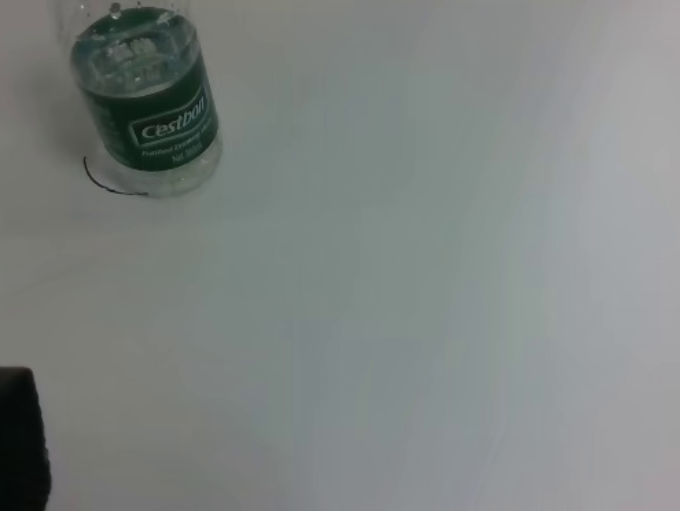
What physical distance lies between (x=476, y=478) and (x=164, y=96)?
0.218m

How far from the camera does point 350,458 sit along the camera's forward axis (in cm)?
35.6

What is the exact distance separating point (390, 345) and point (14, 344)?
6.88 inches

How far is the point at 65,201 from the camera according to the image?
440 mm

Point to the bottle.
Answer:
(142, 91)

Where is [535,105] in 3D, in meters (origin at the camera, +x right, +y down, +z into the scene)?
(0.113, -0.087, 0.476)

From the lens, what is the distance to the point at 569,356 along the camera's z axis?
38.2 cm

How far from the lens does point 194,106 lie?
0.399m

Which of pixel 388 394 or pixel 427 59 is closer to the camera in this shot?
pixel 388 394

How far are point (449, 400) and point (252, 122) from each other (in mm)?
199

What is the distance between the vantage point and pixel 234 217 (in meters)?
0.432

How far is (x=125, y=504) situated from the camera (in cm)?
34.6

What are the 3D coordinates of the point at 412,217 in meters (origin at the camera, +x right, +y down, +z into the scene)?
(0.038, -0.020, 0.430)

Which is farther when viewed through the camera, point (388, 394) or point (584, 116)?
point (584, 116)

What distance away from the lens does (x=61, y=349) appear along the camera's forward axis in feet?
1.276

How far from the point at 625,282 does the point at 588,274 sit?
0.018 meters

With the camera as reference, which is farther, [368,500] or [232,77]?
[232,77]

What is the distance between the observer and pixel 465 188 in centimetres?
44.1
